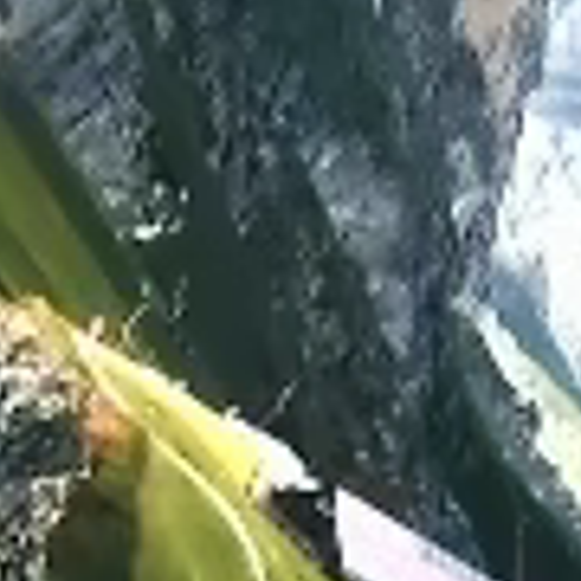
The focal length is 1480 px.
Q1. Give the depth of the point at x=338, y=377 relative to the camera. Use inches.
A1. 24.0 inches.

Q2. The point at x=448, y=132 — depth in inches?
A2. 26.2 inches.

Q3. Estimate depth: the point at x=313, y=306. Use inches.
A3. 24.4 inches.

Q4. how far is the point at x=474, y=526 from the point at x=203, y=261 in real life
Use inches.
A4. 6.0 inches.

